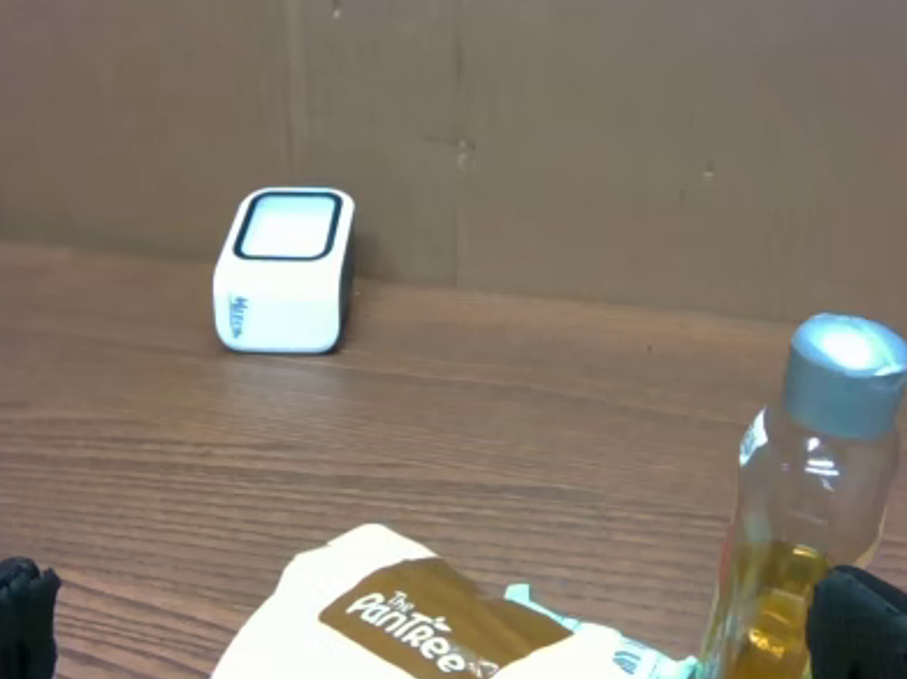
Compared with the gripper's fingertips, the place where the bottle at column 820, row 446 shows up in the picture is higher.
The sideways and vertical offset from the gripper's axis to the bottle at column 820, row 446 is 0.10 m right and 0.05 m down.
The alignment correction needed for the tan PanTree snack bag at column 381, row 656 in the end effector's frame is 0.02 m left and 0.13 m down.
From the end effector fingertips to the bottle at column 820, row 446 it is 0.15 m.
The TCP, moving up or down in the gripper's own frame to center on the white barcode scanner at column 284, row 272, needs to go 0.11 m down.
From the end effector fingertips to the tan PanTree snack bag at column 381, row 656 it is 0.16 m.
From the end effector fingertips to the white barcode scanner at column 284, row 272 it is 0.45 m.
